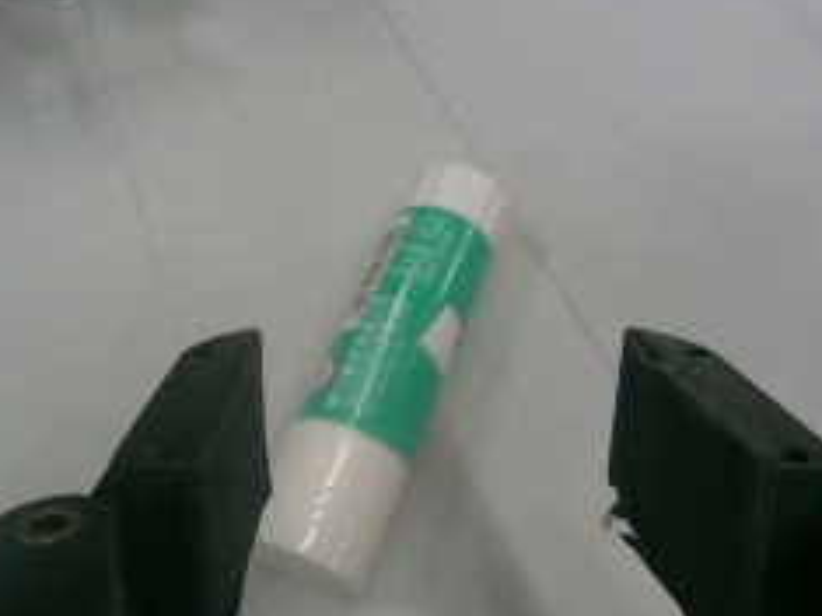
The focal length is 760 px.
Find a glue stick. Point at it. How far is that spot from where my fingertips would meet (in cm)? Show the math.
Where the fingertips would meet: at (432, 389), depth ≈ 11.2 cm
Glue stick: at (341, 467), depth ≈ 14.2 cm
Forward = object depth - fingertip depth = 14.2 - 11.2 = 3.0 cm
Right of the fingertips ≈ -1.5 cm
Down from the fingertips ≈ 1.6 cm
Straight-line distance = √(forward² + right² + down²) = √(3.0² + (-1.5)² + 1.6²) = 3.7 cm
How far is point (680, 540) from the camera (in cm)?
8.5
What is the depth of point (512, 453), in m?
0.165
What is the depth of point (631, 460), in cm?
9.6
